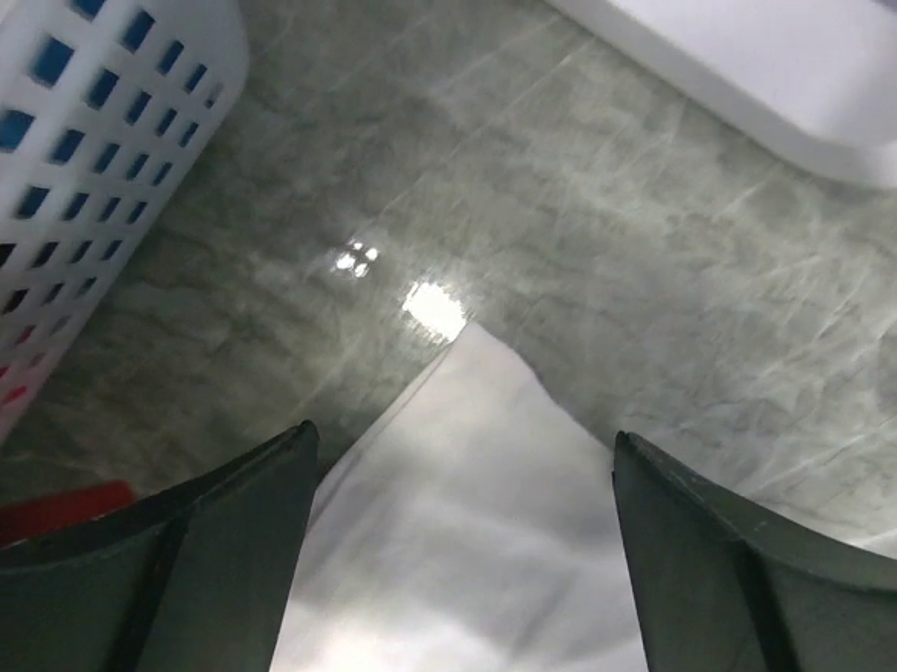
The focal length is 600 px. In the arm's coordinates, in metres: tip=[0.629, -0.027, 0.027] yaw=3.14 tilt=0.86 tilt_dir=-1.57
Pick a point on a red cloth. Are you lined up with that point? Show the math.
Red cloth: pixel (39, 516)
Going straight down, the gripper lands at: (465, 438)
Offset right in the image ≈ -0.116 m
Offset up in the image ≈ -0.023 m
Image right, in the arm's axes = (cos(yaw), sin(yaw)) = (cos(3.14), sin(3.14)) = (-1.000, 0.002)
Image up, in the arm's axes = (-sin(yaw), cos(yaw)) = (-0.002, -1.000)
Move = offset right × image right + offset up × image up = -0.116 × (-1.000, 0.002) + (-0.023) × (-0.002, -1.000) = (0.116, 0.023) m
Goal = tip + move = (0.629, -0.027) + (0.116, 0.023) = (0.745, -0.004) m
Distance to move = √(0.116² + 0.023²) = 0.118 m
Lined up (within 0.02 m)? 0.118 ≥ 0.02, so no
